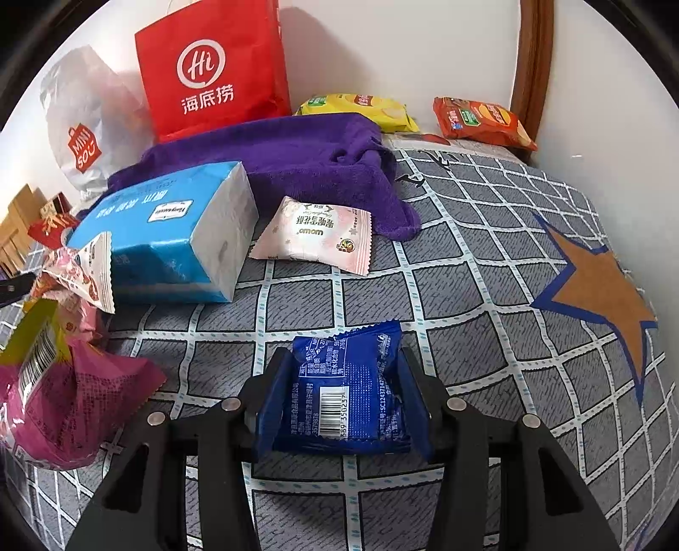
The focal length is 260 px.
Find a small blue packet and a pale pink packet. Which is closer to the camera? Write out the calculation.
Small blue packet: pixel (343, 406), depth ≈ 9.6 cm
Pale pink packet: pixel (329, 234), depth ≈ 16.0 cm
Comparison: 9.6 < 16.0
Closer to the camera: small blue packet
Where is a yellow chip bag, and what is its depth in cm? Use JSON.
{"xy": [385, 112], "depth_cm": 32.7}
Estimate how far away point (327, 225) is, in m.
0.162
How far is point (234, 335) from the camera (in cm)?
13.1
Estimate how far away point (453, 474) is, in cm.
4.7
